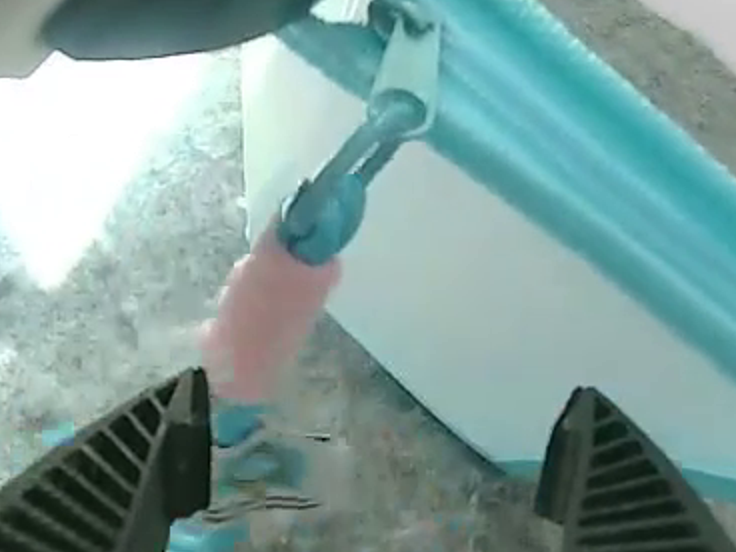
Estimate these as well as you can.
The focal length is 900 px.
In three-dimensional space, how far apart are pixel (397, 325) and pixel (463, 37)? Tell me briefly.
roughly 6.1 inches
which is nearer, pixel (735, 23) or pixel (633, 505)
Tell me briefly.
Pixel (633, 505), I think.
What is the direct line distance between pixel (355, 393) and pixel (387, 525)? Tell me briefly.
~1.8 inches
